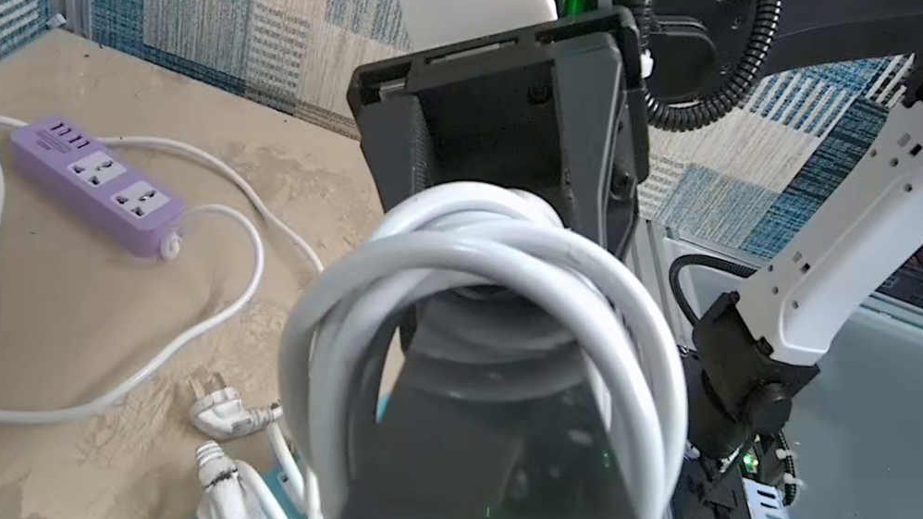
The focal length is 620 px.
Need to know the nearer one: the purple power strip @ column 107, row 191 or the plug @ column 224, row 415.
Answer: The nearer one is the plug.
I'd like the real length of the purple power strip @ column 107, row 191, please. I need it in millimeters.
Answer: It's 162 mm long.
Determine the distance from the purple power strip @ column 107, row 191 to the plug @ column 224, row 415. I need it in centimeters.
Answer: roughly 21.5 cm
